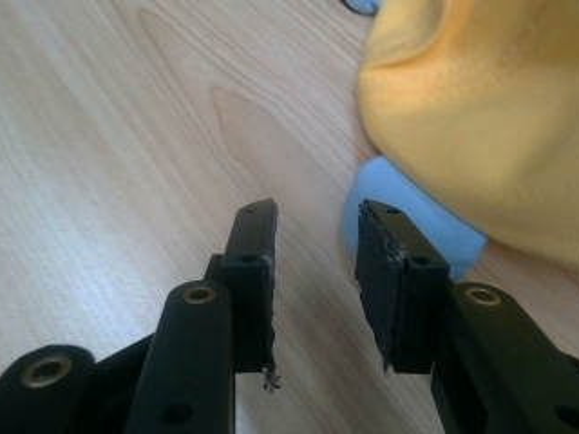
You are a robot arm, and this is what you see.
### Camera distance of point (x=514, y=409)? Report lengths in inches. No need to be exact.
About 2 in.

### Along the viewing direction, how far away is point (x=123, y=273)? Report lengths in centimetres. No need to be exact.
13 cm, roughly.

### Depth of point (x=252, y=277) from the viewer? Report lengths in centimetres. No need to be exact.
Looks like 7 cm.

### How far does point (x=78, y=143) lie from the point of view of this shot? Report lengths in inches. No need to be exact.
The camera is 6 in from point (x=78, y=143).

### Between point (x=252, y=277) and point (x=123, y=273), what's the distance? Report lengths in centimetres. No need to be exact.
approx 8 cm

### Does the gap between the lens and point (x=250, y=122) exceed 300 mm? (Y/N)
N

